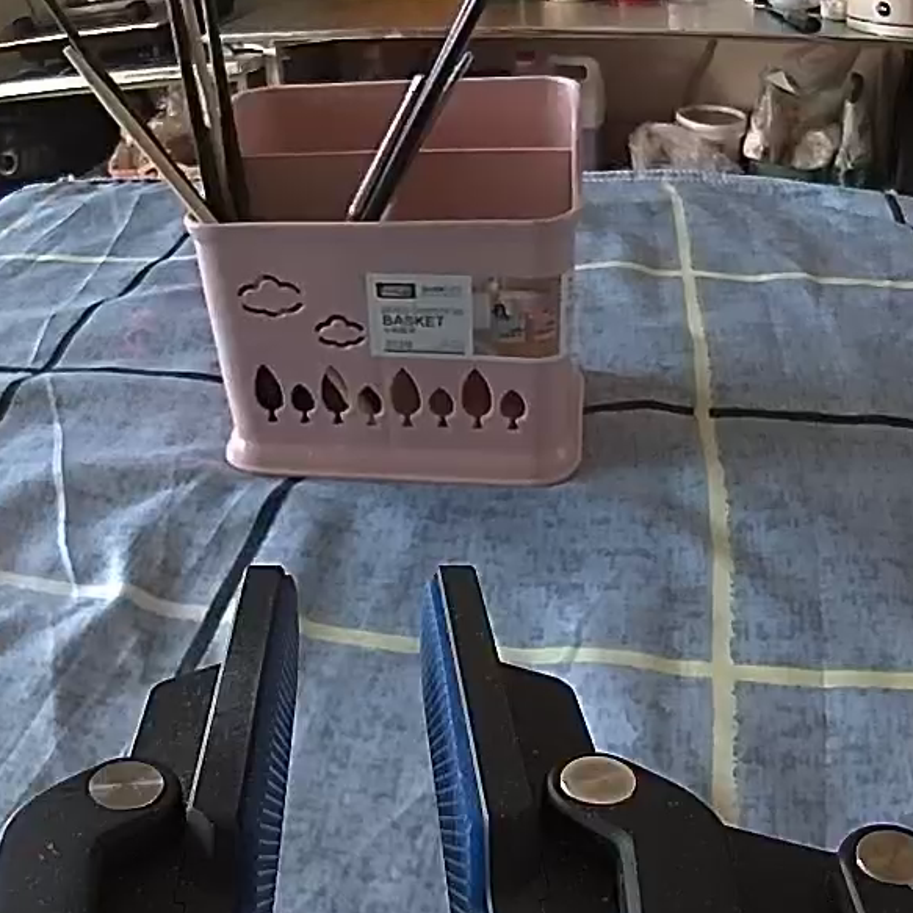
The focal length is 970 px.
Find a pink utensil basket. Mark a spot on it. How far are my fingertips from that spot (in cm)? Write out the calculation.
Where the fingertips would meet: pixel (358, 621), depth ≈ 12.9 cm
Pink utensil basket: pixel (404, 346), depth ≈ 36.3 cm
Ahead = object depth − fingertip depth = 36.3 − 12.9 = 23.4 cm
Right of the fingertips ≈ 1.9 cm
Down from the fingertips ≈ -4.0 cm
Distance = √(ahead² + right² + down²) = √(23.4² + 1.9² + (-4.0)²) = 23.8 cm
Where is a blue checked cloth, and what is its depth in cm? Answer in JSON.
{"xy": [840, 602], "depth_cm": 28.5}
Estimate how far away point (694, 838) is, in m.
0.070
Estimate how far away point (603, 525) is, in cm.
34.0
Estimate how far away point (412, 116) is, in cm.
31.2
